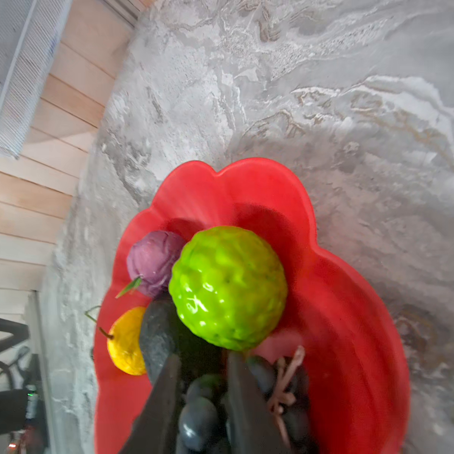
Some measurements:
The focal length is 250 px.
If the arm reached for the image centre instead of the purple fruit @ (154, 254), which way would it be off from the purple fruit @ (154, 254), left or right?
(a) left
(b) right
b
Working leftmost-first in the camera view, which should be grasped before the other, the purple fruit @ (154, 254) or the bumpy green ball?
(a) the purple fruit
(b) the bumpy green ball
a
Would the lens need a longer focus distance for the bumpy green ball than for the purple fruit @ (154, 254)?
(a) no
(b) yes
a
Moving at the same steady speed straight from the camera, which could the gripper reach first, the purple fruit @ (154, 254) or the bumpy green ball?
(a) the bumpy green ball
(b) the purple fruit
a
